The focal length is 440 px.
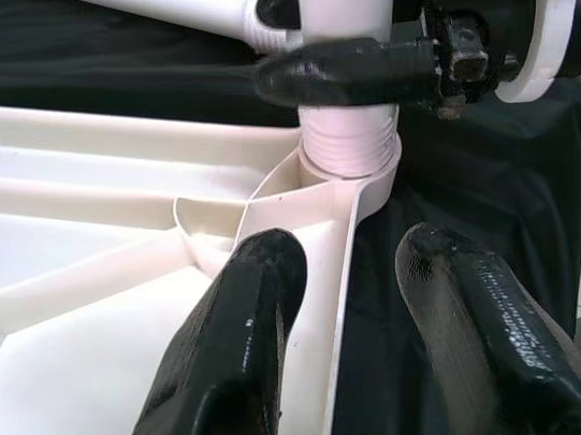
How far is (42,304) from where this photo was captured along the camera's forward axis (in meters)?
0.197

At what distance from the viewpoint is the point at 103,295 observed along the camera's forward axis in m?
0.205

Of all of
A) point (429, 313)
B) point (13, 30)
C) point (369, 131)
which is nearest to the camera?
point (429, 313)

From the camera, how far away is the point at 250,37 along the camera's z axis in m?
0.281

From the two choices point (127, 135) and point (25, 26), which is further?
point (25, 26)

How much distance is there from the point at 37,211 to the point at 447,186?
0.706 feet

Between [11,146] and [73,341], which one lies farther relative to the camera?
[11,146]

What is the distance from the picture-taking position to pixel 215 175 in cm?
25.2

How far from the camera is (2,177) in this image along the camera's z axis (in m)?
0.240

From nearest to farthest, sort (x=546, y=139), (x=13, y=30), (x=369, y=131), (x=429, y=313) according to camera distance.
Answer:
(x=429, y=313) → (x=369, y=131) → (x=546, y=139) → (x=13, y=30)

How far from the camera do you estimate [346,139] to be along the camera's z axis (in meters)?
0.192

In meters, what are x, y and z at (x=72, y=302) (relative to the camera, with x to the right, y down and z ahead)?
(-0.097, 0.038, 0.201)

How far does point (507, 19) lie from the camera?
137 millimetres

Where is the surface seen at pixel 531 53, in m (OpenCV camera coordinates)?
(0.081, -0.055, 0.141)

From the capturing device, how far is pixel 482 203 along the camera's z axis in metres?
0.221

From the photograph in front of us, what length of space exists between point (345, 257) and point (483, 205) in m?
0.083

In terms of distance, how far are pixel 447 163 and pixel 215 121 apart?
0.463 feet

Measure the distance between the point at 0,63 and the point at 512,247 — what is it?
0.353 meters

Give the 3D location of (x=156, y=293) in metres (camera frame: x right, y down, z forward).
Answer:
(-0.060, 0.034, 0.202)

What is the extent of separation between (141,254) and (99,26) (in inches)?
8.84

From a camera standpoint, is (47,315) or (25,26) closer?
(47,315)

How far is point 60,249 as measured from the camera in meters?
0.220

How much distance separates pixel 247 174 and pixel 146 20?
0.169m
